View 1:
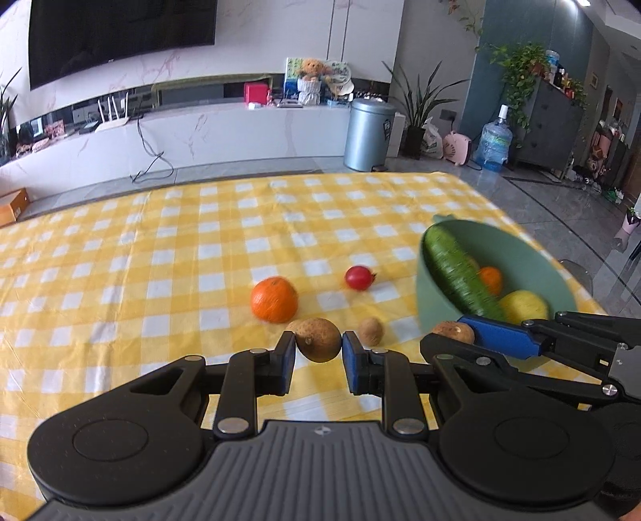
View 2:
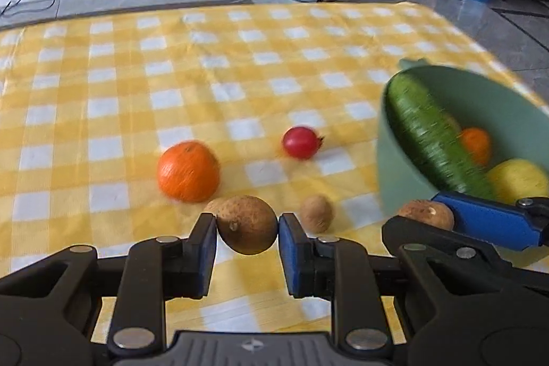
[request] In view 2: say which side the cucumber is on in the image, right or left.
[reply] Right
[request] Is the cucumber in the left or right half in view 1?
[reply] Right
